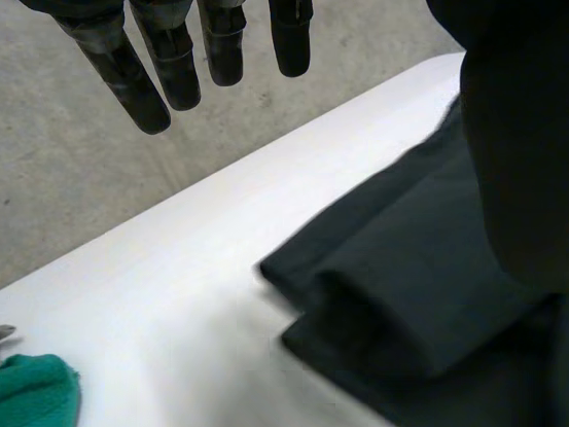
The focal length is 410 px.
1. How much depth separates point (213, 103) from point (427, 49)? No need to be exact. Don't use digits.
two hundred thirty-four millimetres
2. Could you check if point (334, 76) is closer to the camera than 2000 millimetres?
yes
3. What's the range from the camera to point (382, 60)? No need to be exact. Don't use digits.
eight hundred forty-six millimetres
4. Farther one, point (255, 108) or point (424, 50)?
point (424, 50)
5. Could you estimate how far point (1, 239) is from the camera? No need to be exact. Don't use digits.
five hundred sixty-one millimetres
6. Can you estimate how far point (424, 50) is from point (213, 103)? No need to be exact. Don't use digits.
five hundred twenty-five millimetres
